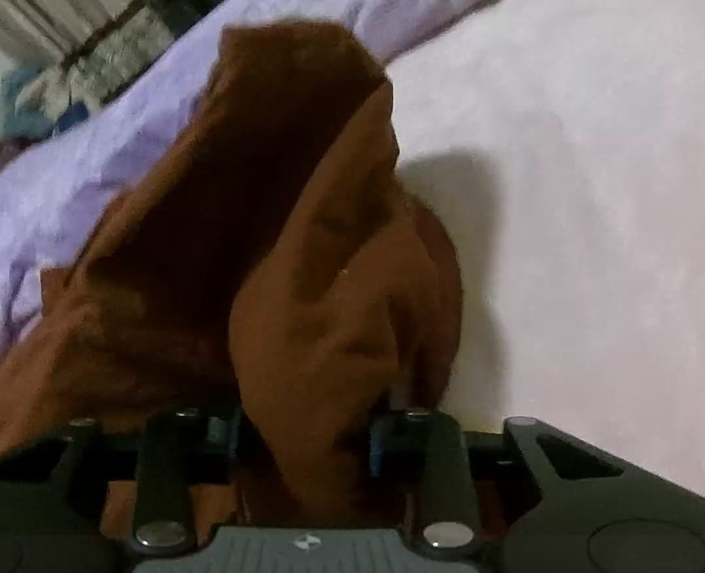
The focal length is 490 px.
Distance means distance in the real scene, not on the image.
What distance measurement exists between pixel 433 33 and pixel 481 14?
4.2 cm

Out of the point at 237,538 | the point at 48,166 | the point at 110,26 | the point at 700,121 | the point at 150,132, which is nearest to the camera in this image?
the point at 237,538

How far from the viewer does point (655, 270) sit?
0.457ft

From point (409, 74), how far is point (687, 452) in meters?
0.299

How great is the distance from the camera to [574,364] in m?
0.140

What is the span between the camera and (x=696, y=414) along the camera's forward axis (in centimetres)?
10.6

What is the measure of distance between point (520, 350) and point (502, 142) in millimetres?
116

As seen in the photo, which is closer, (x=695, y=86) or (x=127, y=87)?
(x=695, y=86)

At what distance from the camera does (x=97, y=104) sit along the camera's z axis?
204.3 cm

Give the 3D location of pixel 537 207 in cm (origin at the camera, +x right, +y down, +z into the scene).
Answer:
(7.6, -3.2, 18.8)

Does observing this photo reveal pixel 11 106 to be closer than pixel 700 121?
No

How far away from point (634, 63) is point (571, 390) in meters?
0.172

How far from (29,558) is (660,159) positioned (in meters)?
0.216

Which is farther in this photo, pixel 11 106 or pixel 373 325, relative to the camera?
pixel 11 106

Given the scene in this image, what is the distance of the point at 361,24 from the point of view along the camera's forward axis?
1.158 feet

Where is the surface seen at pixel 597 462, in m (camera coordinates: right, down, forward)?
(0.045, 0.032, 0.076)

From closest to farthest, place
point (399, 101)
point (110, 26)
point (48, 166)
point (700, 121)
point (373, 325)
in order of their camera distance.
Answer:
point (373, 325), point (700, 121), point (399, 101), point (48, 166), point (110, 26)

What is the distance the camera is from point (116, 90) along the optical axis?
203.9cm

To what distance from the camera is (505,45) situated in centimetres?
27.4

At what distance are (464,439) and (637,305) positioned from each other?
0.088 m

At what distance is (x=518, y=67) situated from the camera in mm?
253

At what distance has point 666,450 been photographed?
10.6 cm

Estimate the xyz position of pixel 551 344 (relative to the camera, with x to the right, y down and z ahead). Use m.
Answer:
(0.065, 0.019, 0.149)
